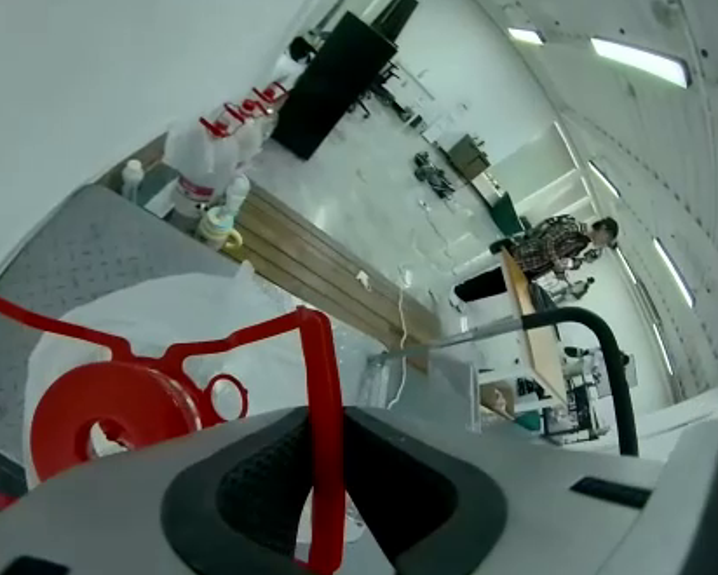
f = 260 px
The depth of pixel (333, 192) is 204 cm.
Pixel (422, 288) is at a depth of 235 cm.
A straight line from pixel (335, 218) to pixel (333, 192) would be 30 cm long.
